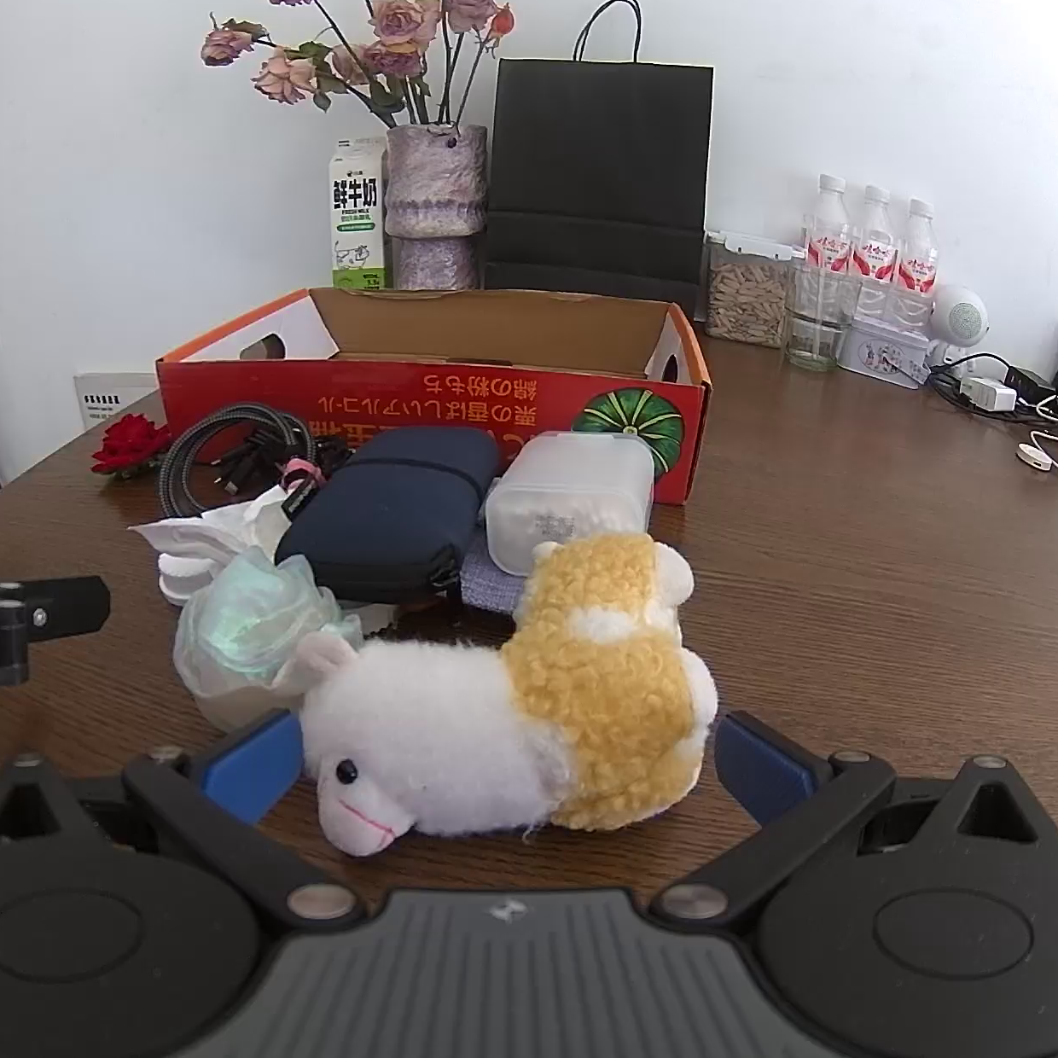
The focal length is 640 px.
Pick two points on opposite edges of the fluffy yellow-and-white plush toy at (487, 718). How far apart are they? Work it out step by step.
Physical size ≈ 10.6 cm
Edge pixels: (316, 778), (687, 650)
Size in pixels = √((687 - 316)² + (778 - 650)²) = 392 px
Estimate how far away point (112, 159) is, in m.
0.820
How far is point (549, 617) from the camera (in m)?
0.184
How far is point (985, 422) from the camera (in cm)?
54.0
